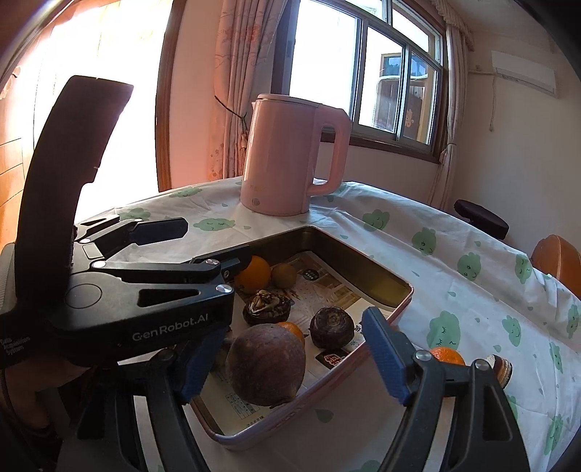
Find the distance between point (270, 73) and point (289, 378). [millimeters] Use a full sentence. The Euclidean distance from point (270, 73) to point (289, 378) measures 1182mm.
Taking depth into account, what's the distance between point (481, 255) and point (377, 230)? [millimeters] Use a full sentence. Point (481, 255) and point (377, 230) are 196mm apart.
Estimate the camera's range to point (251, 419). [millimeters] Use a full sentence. The camera depth at point (251, 419) is 116mm.
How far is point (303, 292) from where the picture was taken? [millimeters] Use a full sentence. The camera sees point (303, 292) at a depth of 233mm.
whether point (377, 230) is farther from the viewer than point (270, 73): No
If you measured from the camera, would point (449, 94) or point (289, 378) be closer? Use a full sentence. The nearer to the camera, of point (449, 94) and point (289, 378), is point (289, 378).
